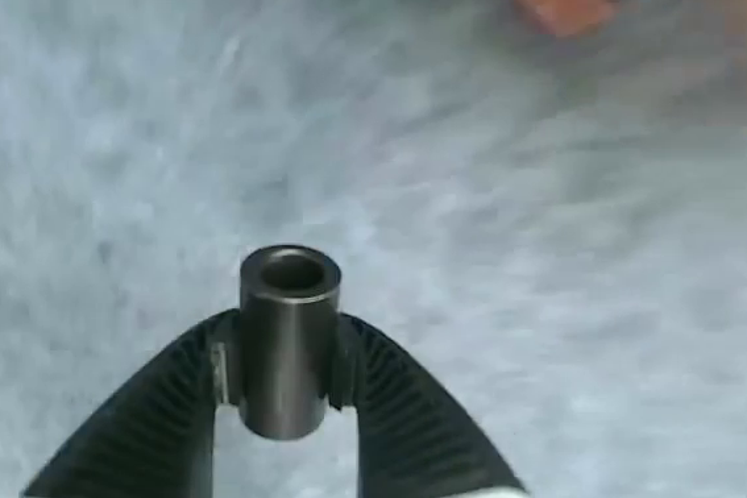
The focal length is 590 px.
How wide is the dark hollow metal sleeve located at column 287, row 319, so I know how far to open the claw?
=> My estimate is 1.8 cm.
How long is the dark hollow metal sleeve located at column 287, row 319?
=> About 3.9 cm.
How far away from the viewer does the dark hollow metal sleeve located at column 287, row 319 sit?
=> Its depth is about 10.7 cm.
